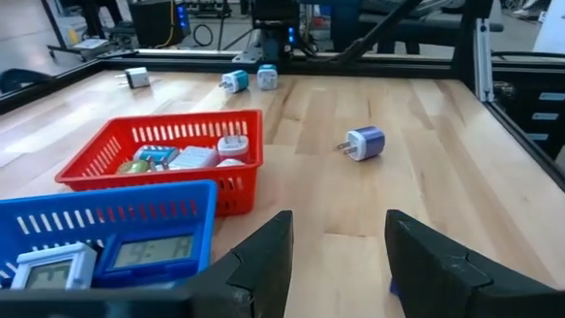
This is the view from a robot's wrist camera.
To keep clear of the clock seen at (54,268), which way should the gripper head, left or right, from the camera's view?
Right

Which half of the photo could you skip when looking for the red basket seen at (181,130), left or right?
Right

